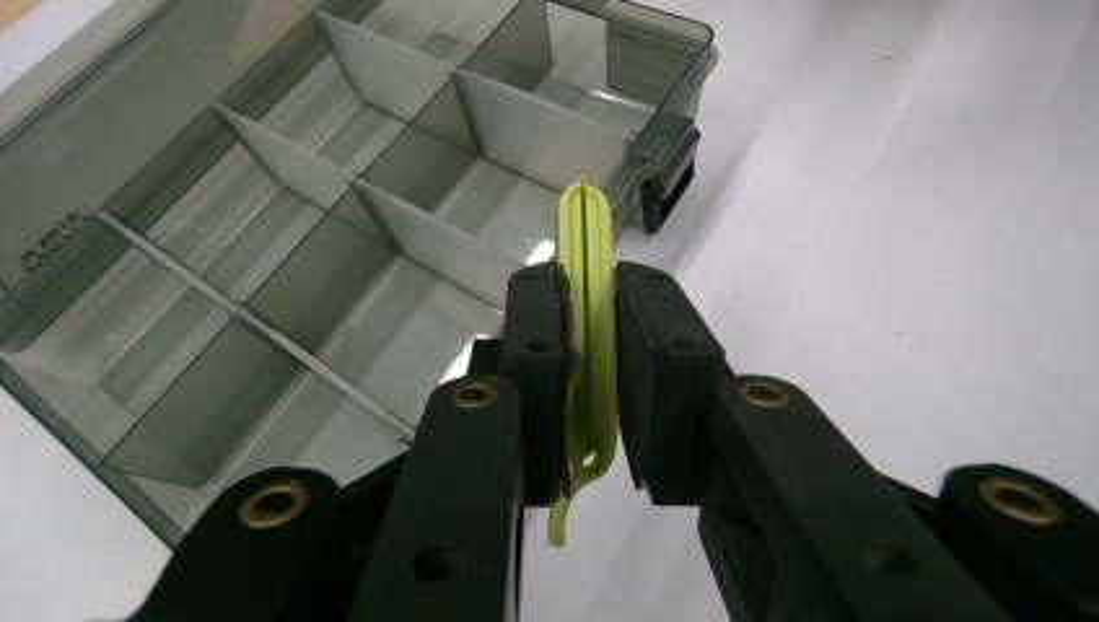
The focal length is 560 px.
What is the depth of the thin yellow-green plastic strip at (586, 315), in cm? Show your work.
Physical size ≈ 5.0 cm
Endpoints: (583, 486), (590, 188)
Apparent size = √((590 - 583)² + (486 - 188)²) = 298 px
Depth = focal length × physical size / apparent size = 560 × 5.0 / 298 = 9.4 cm
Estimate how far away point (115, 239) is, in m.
0.17
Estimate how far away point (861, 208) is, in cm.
18.5
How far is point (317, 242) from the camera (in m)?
0.16
